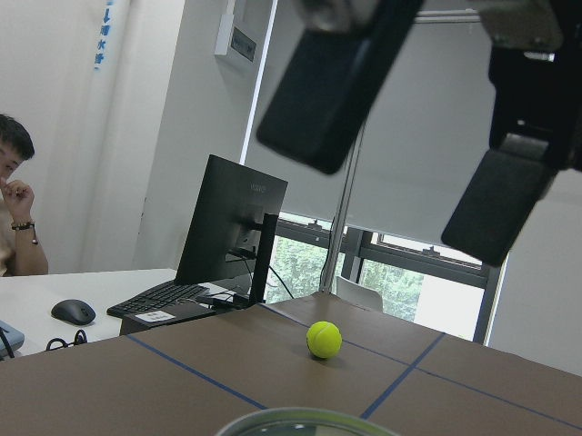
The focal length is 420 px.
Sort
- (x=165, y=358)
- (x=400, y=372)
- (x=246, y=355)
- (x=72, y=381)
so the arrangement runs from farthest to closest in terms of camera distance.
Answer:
(x=400, y=372), (x=246, y=355), (x=165, y=358), (x=72, y=381)

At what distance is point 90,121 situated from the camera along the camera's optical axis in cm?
216.7

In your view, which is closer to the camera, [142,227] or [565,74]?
[565,74]

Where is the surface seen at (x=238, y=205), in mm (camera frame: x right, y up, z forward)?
(-139, 37, 1118)

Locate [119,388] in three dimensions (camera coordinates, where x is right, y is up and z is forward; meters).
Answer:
(-0.221, -0.218, 0.544)

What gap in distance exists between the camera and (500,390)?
836 millimetres

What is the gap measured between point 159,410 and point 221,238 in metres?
0.594

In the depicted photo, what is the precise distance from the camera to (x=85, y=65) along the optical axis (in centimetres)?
221.7

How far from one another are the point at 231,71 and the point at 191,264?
1.810 m

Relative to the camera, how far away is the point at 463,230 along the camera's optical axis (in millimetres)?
168

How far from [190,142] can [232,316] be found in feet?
5.224

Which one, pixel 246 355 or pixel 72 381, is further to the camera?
pixel 246 355

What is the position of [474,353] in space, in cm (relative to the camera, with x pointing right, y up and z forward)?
(46.1, -33.8, 106.1)

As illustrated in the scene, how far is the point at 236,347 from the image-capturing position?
76.8 centimetres

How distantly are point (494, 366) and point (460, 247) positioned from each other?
0.969m

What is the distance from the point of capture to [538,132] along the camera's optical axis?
146mm

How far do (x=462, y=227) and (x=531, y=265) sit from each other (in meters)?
2.257

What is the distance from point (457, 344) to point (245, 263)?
620mm

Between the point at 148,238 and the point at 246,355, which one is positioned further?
the point at 148,238

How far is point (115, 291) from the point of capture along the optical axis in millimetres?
1253

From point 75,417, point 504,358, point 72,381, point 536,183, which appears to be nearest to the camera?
point 536,183

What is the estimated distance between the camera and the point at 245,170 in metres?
1.102

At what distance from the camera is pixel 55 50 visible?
2165 millimetres
